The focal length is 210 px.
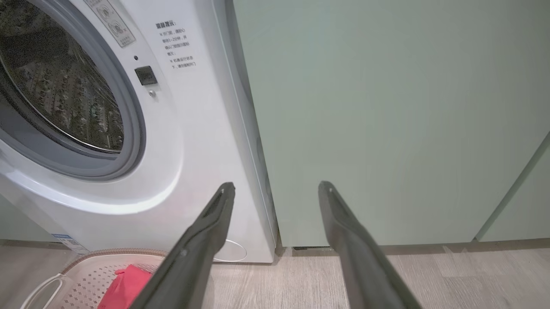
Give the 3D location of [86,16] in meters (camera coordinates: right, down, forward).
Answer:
(-0.231, -0.191, 0.239)

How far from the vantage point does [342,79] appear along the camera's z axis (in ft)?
0.862

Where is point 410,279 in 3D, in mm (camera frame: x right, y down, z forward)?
(327, 262, 503)

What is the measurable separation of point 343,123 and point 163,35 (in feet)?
0.817

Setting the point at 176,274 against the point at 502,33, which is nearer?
the point at 176,274

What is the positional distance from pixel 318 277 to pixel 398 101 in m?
0.453

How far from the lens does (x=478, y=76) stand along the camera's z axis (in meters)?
0.249

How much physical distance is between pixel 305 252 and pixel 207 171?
1.278ft

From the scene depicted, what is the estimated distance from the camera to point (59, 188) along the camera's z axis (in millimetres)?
452

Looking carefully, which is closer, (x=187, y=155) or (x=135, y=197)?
(x=187, y=155)

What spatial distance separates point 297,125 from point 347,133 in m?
0.075

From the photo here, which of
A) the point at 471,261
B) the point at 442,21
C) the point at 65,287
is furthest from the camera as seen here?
the point at 471,261

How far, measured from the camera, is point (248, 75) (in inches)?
11.03

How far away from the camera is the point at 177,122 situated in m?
0.319

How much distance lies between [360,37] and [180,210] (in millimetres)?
420

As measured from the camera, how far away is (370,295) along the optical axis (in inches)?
2.28

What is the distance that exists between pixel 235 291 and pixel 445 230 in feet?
1.675

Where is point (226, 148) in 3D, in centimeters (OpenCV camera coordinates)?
(-7.6, -3.7, 32.3)

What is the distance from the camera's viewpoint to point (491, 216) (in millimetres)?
407

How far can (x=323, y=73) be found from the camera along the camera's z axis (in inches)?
10.22

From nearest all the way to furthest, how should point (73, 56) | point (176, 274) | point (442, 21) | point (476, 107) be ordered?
1. point (176, 274)
2. point (442, 21)
3. point (476, 107)
4. point (73, 56)

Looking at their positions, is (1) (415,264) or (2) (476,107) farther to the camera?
(1) (415,264)

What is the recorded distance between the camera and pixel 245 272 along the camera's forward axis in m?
0.575
